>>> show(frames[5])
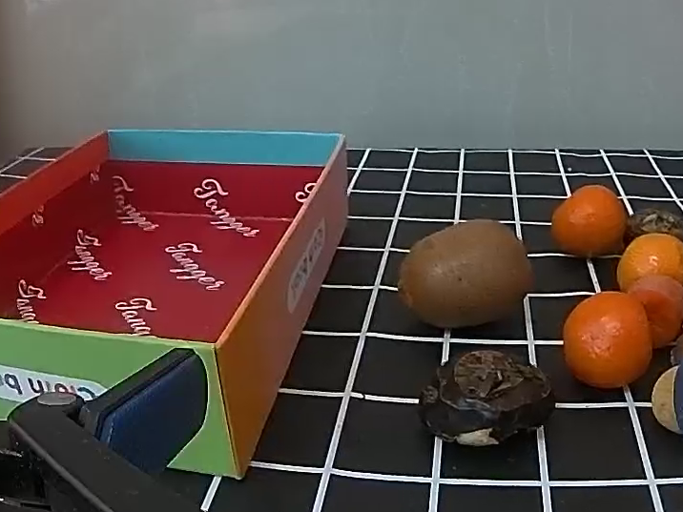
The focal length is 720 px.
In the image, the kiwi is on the right.
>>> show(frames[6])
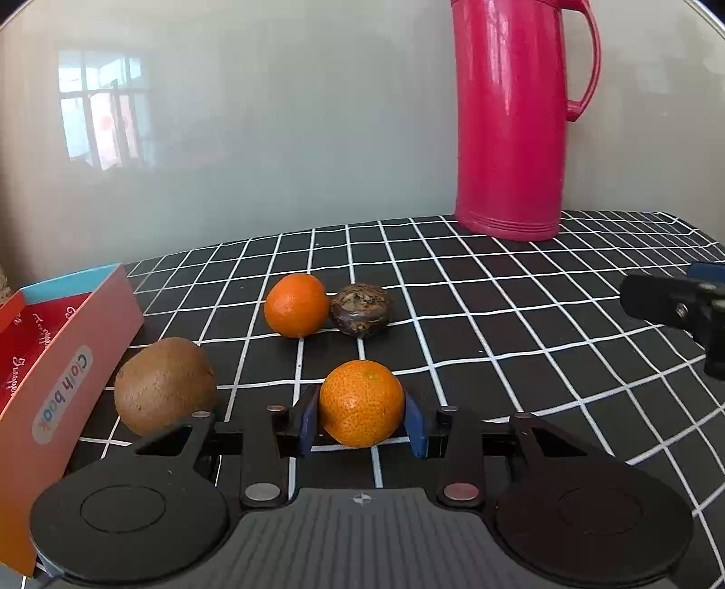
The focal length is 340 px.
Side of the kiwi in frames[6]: left.
